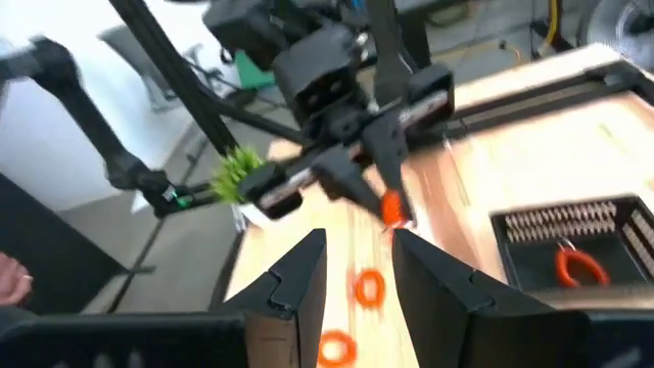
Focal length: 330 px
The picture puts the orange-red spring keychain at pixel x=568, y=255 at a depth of 396 millimeters.
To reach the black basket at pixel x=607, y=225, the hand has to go right.
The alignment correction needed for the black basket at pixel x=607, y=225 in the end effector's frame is 321 millimeters right and 131 millimeters down.
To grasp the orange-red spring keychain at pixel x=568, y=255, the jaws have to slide right.
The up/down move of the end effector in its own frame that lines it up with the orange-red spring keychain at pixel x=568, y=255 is 163 millimeters down.
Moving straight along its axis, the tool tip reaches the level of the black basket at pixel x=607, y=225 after 260 millimeters.
